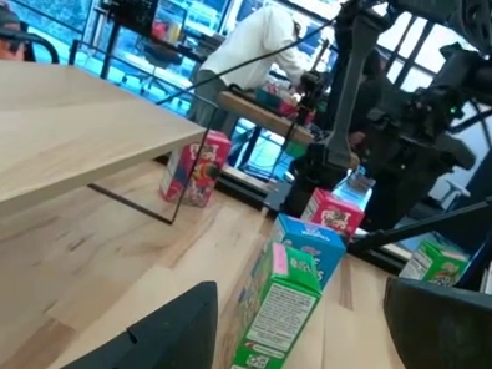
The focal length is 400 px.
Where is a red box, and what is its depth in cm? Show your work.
Location: (329, 212)
Edges: (309, 202), (358, 226)
Apparent span = √((358 - 309)² + (226 - 202)²) = 55 px
True span ≈ 8.3 cm
Depth = focal length × true span / apparent span = 400 × 8.3 / 55 = 60.4 cm
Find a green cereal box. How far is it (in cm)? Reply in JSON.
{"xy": [279, 298], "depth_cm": 31.6}
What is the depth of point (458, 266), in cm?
61.1
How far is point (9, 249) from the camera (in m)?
0.395
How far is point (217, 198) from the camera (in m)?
0.750
